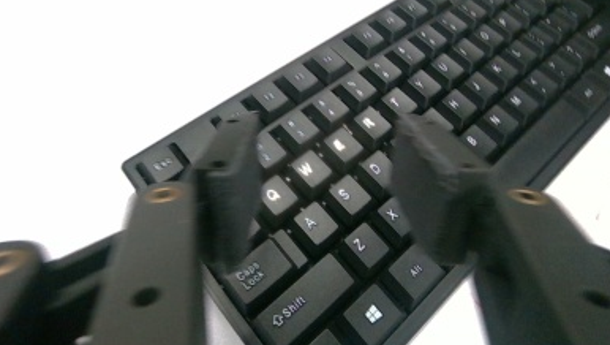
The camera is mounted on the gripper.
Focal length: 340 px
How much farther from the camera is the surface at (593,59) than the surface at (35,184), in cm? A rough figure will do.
4

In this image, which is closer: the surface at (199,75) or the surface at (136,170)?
surface at (136,170)

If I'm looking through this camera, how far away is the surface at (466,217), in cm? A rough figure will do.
8

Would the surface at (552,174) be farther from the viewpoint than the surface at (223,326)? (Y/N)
Y

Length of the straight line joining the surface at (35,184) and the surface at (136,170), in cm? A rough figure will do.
5

